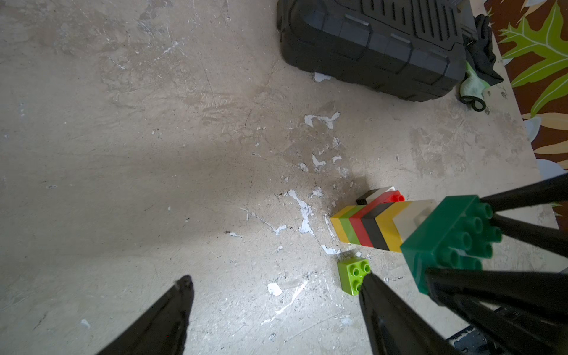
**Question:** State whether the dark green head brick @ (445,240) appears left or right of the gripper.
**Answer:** right

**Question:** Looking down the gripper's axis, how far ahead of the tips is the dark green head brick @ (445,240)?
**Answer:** 0.8 inches

